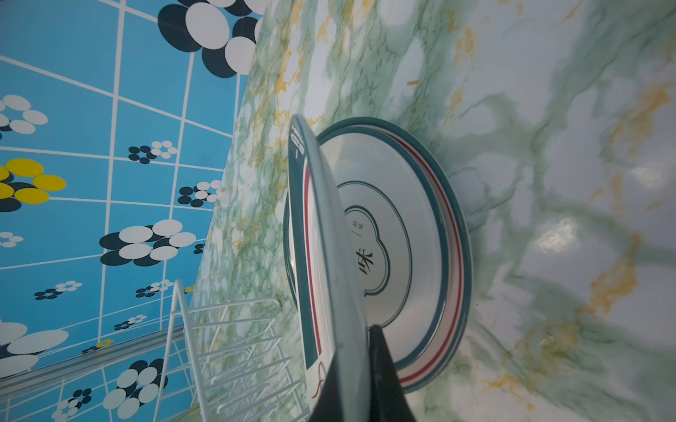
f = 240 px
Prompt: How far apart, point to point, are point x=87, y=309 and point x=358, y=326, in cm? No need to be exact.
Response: Somewhere around 89cm.

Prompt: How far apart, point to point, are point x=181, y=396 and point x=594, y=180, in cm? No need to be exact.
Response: Somewhere around 112cm.

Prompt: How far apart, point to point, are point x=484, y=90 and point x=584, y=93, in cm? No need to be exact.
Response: Somewhere around 5cm.

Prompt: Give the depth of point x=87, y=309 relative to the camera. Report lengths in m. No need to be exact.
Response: 0.60m, roughly.

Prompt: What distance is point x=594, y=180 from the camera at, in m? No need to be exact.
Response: About 0.11m.

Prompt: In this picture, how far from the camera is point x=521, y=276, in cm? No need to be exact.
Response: 13cm or so.

